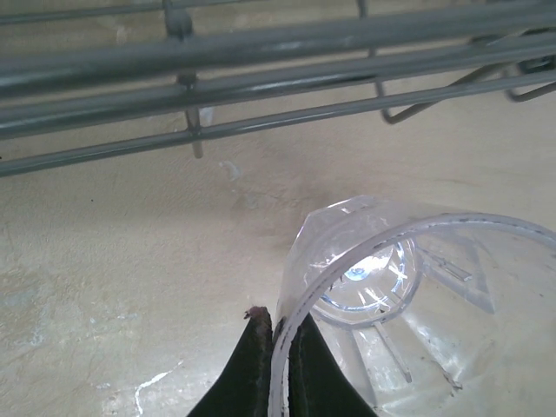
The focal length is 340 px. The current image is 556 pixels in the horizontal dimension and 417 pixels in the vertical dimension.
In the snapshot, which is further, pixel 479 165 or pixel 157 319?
pixel 479 165

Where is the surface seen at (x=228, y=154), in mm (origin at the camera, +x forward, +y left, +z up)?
(210, 28, 32)

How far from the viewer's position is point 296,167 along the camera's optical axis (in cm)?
21.8

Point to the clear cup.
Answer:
(417, 287)

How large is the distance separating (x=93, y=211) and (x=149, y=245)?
37 mm

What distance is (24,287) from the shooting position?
0.610 ft

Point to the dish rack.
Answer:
(261,42)

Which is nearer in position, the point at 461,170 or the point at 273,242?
the point at 273,242

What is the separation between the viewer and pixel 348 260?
0.241 feet

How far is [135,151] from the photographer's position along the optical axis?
200mm

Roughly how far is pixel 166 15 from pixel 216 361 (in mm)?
211

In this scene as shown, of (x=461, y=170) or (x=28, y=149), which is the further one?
(x=461, y=170)

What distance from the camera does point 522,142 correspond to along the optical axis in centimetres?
24.9

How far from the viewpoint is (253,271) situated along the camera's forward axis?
8.22 inches

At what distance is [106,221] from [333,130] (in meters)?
0.15

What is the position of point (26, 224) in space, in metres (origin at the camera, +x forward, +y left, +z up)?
(0.187, 0.139, -0.010)

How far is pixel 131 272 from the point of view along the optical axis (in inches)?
7.72

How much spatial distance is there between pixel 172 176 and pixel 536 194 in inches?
10.26

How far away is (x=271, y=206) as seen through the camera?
0.21 meters
